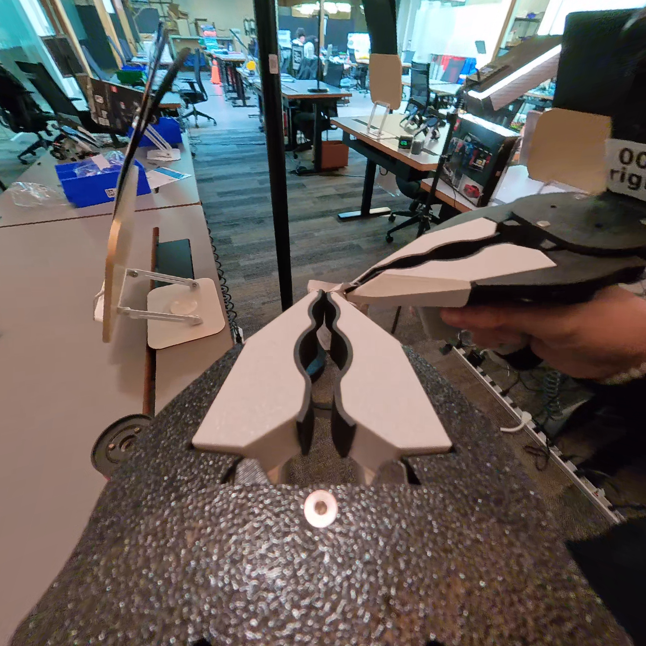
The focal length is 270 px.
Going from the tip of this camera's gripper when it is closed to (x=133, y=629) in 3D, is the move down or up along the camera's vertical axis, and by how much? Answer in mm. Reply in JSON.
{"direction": "down", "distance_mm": 57}

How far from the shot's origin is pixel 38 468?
42.8 centimetres

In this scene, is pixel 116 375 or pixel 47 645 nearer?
pixel 47 645

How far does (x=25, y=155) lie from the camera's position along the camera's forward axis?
360.4cm

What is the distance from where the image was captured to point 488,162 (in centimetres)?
107.2

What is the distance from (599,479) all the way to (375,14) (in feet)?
7.813

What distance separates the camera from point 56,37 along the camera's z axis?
2698 mm

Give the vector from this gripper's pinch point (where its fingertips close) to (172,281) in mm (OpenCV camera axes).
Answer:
(-386, -91, 543)

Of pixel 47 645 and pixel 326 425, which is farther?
pixel 326 425

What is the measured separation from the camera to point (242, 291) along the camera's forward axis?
1.865 metres

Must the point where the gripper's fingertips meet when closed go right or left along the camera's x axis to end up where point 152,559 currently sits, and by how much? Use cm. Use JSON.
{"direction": "left", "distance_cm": 2.7}

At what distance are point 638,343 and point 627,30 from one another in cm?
14.2

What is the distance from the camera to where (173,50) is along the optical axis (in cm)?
470.8

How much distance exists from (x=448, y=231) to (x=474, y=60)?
714.8 cm

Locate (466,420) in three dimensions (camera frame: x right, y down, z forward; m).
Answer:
(0.037, 0.025, 0.071)

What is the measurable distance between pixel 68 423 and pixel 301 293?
1.468 meters

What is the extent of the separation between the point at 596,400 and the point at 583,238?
1.526m

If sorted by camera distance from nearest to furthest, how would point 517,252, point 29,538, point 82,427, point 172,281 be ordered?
point 517,252 < point 29,538 < point 82,427 < point 172,281

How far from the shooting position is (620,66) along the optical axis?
0.123 meters

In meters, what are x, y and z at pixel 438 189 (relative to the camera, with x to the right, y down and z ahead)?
(0.558, -0.646, 1.308)

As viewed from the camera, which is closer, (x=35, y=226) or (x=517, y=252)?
(x=517, y=252)

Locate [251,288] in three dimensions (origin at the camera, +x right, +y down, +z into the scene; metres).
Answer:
(-0.502, -0.243, 1.893)

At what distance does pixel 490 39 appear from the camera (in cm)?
498.6

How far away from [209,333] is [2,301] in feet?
1.815

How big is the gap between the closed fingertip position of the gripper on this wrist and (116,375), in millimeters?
589

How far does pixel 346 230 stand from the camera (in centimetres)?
250.7

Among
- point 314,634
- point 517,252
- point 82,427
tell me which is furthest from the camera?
point 82,427
